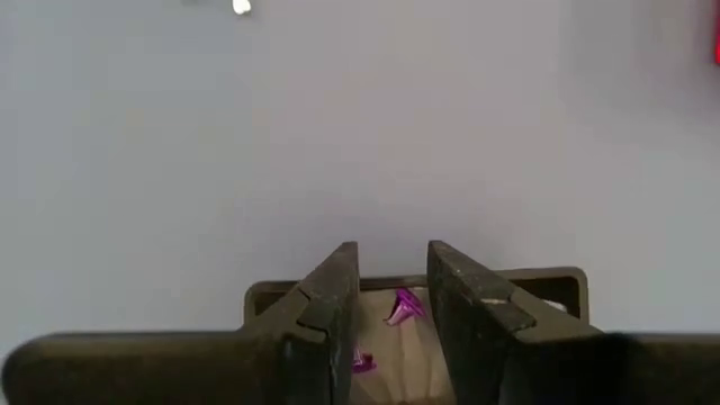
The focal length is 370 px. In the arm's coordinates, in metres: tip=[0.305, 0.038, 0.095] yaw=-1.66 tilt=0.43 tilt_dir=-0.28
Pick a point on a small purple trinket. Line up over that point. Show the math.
Small purple trinket: at (408, 305)
Spot straight below the gripper: (364, 246)
Offset right in the image ≈ 0.025 m
Offset up in the image ≈ -0.033 m
Image right, in the arm's axes = (cos(yaw), sin(yaw)) = (cos(-1.66), sin(-1.66)) = (-0.089, -0.996)
Image up, in the arm's axes = (-sin(yaw), cos(yaw)) = (0.996, -0.089)
Move = offset right · image right + offset up · image up = 0.025 · (-0.089, -0.996) + (-0.033) · (0.996, -0.089) = (-0.035, -0.022) m
Target = tip + move = (0.305, 0.038) + (-0.035, -0.022) = (0.270, 0.016) m
Length of the move = √((-0.035)² + (-0.022)²) = 0.041 m
Already lined up (within 0.02 m)? 0.041 ≥ 0.02, so no
